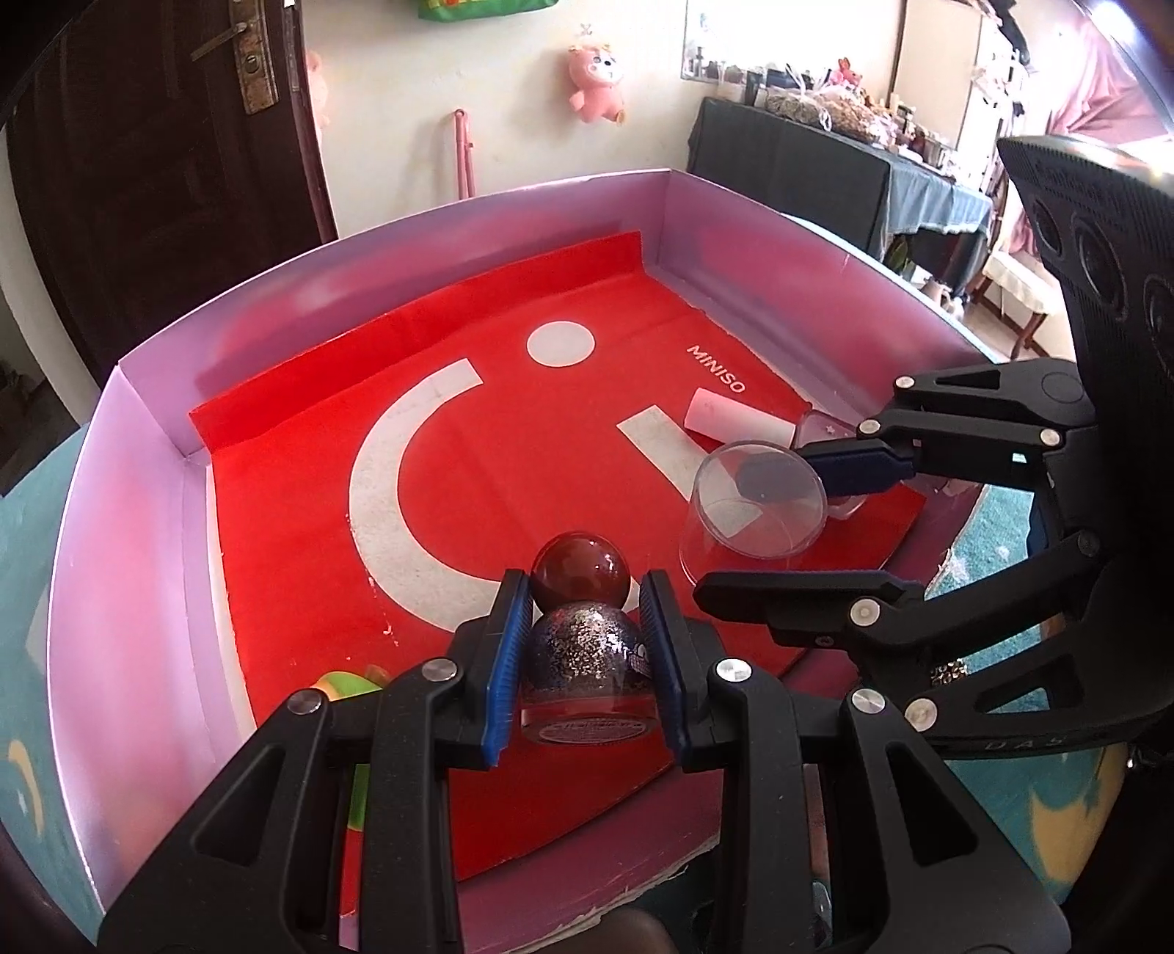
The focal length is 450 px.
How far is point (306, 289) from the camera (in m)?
0.16
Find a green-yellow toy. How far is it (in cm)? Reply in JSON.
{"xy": [345, 683], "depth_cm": 8.8}
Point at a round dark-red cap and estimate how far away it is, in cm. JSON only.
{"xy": [580, 569], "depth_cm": 10.7}
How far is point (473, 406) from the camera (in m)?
0.18
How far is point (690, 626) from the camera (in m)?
0.09
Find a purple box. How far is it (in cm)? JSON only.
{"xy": [441, 250], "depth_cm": 18.3}
